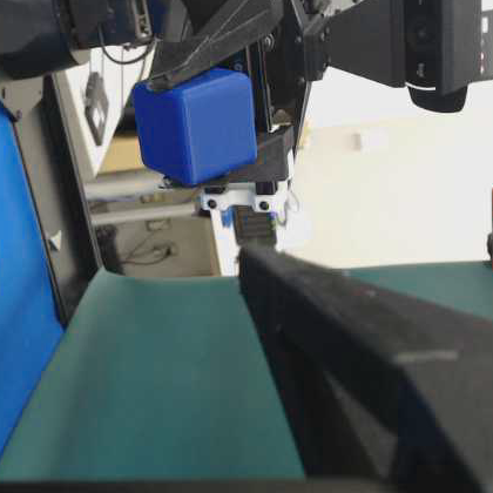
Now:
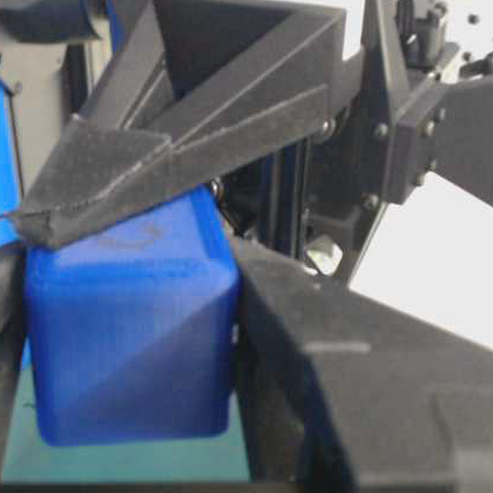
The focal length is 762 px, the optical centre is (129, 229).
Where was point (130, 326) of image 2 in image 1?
[207, 93]
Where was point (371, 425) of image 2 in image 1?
on the gripper
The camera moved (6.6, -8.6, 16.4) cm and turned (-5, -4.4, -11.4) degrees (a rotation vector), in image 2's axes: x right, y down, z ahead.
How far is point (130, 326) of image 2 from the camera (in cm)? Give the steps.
Same point in image 1: (207, 93)
Lens distortion: small
With the camera's turn undone = (207, 93) rotated by (5, 4.4, 11.4) degrees = (301, 46)
Parallax in y = 46 - 326 = -280 px
Pixels from centre = 46 - 229 = -183 px
Depth = (focal length * move down - pixels from centre * move ahead) / parallax = (762 * (-8.6) - (-183) * 16.4) / (-280) = (-6553.2 - (-3001.2)) / (-280) = -3552 / (-280) = 12.7 cm
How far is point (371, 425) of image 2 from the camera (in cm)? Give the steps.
Same point in image 1: it moves with the camera, so can't triangulate
Depth ~ 7.9 cm
